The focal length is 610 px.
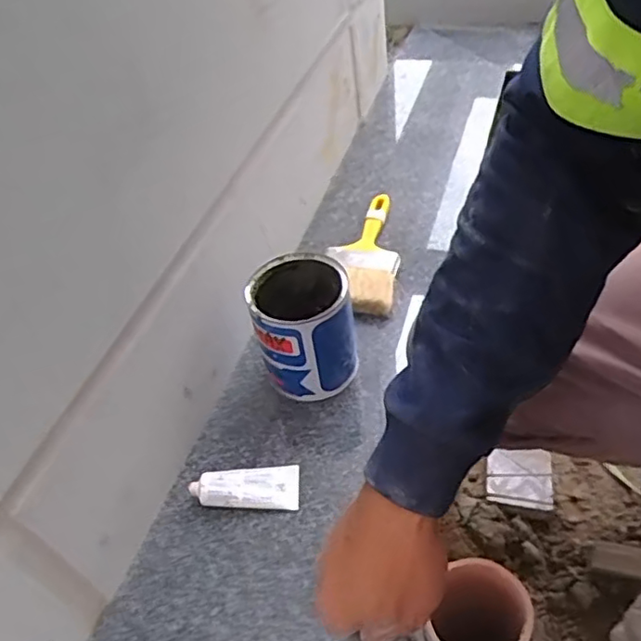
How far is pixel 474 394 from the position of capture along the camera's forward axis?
1.035 ft

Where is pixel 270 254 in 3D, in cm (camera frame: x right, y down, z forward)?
(-6.1, -8.0, 75.8)

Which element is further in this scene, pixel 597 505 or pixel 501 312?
pixel 597 505

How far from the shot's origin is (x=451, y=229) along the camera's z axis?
0.833 m

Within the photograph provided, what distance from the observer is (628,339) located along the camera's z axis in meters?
0.411

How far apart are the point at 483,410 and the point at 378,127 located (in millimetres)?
804

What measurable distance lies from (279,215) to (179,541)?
0.414 metres

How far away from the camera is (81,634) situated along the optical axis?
0.492 m

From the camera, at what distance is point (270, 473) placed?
580 millimetres

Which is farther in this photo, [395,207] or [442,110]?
[442,110]

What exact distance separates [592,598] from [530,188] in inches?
17.69

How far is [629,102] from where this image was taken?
274 millimetres

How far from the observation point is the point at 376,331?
0.713 meters

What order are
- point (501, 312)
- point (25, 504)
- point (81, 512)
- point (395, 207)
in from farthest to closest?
1. point (395, 207)
2. point (81, 512)
3. point (25, 504)
4. point (501, 312)

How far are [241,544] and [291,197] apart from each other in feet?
1.499

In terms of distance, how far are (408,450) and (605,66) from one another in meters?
0.204

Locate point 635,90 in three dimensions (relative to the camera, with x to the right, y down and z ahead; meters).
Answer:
(0.140, -0.102, 0.268)

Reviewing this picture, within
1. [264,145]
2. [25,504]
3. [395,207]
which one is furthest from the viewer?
[395,207]

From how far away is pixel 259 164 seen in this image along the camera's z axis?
27.59 inches

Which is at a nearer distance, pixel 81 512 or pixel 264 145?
pixel 81 512

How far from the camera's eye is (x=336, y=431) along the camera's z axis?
24.36 inches

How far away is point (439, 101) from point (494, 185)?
861mm

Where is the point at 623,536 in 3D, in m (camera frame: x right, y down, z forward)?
(0.313, 0.223, 0.602)
